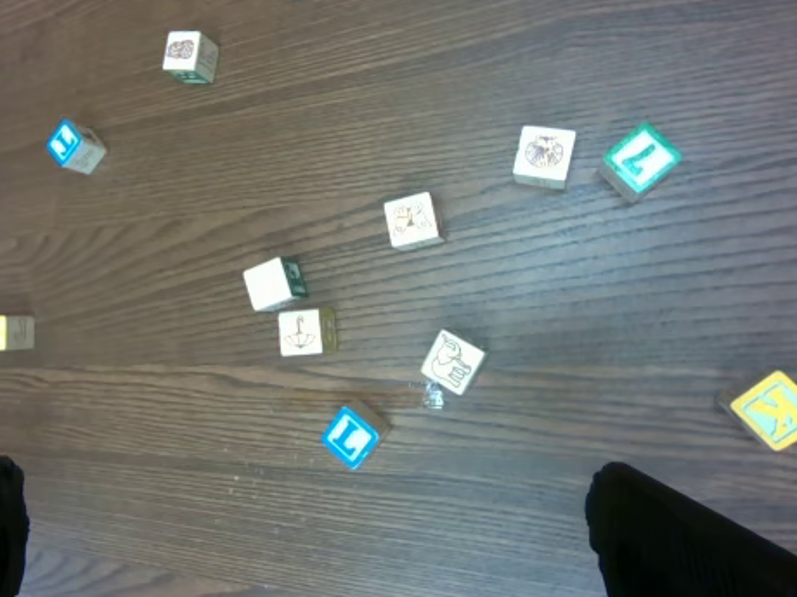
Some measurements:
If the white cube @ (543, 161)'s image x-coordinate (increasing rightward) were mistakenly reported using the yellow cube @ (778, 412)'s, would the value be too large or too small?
too large

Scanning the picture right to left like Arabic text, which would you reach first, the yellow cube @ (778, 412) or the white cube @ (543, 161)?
the yellow cube

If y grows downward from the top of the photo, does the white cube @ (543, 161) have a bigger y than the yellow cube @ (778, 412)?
no

